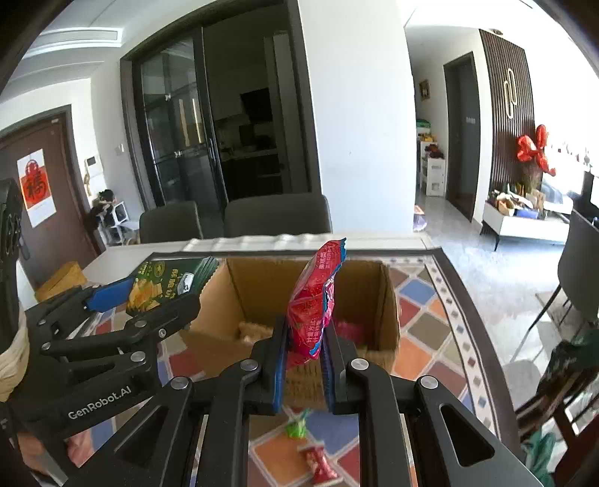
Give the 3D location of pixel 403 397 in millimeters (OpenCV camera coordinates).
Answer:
(34, 47, 63)

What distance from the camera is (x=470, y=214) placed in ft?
7.596

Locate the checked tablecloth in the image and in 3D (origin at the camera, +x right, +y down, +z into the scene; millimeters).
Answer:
(423, 330), at (211, 126, 352)

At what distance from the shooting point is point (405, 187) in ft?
4.235

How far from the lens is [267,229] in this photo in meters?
0.762

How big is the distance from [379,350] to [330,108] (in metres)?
1.282

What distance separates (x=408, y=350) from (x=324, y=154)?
3.977 feet

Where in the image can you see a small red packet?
(322,466)

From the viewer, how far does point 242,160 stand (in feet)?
10.505

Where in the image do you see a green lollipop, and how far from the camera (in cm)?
[296, 427], 22.6 cm

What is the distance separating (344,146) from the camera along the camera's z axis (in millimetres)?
1223

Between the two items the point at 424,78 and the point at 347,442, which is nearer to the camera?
the point at 347,442

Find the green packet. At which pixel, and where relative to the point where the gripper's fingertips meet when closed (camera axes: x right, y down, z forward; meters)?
[169, 285], offset (-0.096, -0.017, 0.014)

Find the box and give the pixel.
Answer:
[389, 300]

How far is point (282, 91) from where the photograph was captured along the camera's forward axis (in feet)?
4.073

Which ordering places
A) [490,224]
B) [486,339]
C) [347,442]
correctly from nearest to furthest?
[347,442], [486,339], [490,224]

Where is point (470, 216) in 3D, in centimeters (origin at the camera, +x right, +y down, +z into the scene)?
(207.8, -51.4, 228.4)

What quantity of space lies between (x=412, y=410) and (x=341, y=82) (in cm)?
142.0

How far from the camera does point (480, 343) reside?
0.963ft

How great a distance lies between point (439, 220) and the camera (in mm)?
2372

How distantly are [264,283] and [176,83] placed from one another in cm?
183.3

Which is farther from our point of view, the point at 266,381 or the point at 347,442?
the point at 347,442

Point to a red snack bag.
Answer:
(315, 300)
